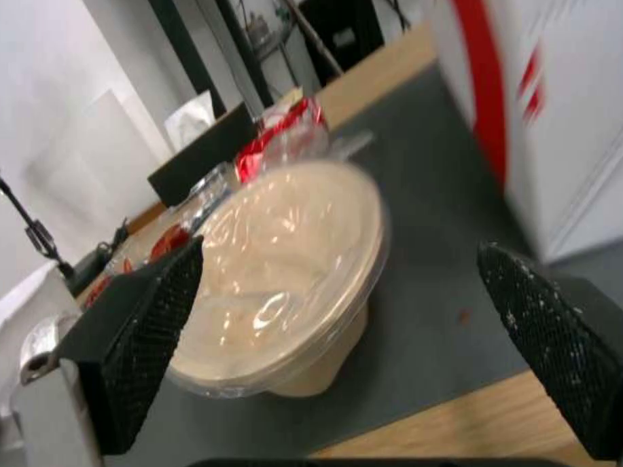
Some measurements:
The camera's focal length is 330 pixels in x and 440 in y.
1. What's the z-distance of the spot at (537, 53) from the camera?
13.5 centimetres
2. The spot at (565, 446): how much farther than the spot at (164, 324)?
4.3 centimetres
3. Check the photo: how much farther is the spot at (169, 74) than the spot at (75, 53)?
17.3 centimetres
4. From where this photo was taken, how far away is the spot at (313, 24)?
242.9 centimetres
5. i need the depth for the spot at (102, 163)
77.9 centimetres
6. I'd like to know the distance between the spot at (537, 53) and the spot at (102, 163).
88.1 centimetres
